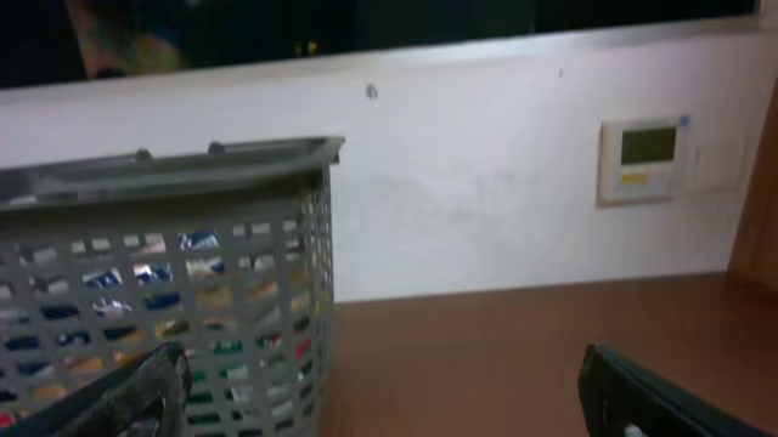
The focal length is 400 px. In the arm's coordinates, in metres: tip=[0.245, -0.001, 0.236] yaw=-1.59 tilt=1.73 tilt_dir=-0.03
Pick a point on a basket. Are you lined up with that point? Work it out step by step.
Basket: at (168, 249)
Going straight down, the gripper lands: below the picture
Offset right in the picture ~ -0.150 m
Offset up in the picture ~ 0.165 m
Picture right, in the arm's axes = (cos(yaw), sin(yaw)) = (cos(-1.59), sin(-1.59)) = (-0.019, -1.000)
Picture up, in the arm's axes = (-sin(yaw), cos(yaw)) = (1.000, -0.019)
Move = offset right * picture right + offset up * picture up = -0.150 * (-0.019, -1.000) + 0.165 * (1.000, -0.019) = (0.168, 0.147) m
Target = tip + move = (0.245, -0.001) + (0.168, 0.147) = (0.413, 0.146) m
Distance to move = sqrt(0.168**2 + 0.147**2) = 0.223 m
Lined up (within 0.02 m)? 0.223 >= 0.02, so no
